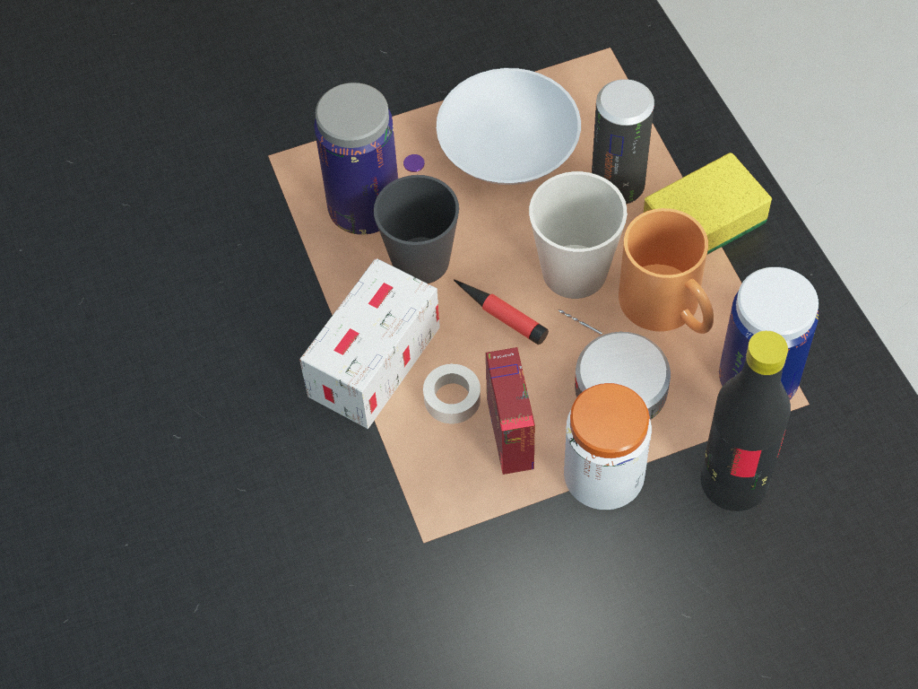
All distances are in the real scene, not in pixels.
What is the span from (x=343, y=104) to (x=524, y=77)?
0.24 m

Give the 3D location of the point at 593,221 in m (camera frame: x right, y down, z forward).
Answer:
(0.126, -0.116, 1.582)

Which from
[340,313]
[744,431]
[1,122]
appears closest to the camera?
[744,431]

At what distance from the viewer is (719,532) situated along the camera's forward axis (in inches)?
57.56

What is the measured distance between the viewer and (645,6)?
1771 mm

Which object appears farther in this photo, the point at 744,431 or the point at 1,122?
the point at 1,122

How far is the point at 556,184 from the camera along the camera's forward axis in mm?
1544

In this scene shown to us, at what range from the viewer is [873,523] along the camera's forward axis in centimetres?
146.2

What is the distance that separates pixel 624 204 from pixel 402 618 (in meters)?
0.42

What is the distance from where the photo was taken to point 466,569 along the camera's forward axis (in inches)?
57.14

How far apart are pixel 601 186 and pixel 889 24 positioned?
1.25m

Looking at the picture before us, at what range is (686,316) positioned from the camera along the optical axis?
1.54 m

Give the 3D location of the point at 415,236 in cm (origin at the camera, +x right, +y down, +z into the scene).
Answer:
(-4.2, -10.4, 162.2)

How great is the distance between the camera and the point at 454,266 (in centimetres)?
161.1

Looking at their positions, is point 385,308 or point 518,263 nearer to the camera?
point 385,308

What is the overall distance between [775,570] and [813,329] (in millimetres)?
208

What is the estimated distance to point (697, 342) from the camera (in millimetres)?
1560
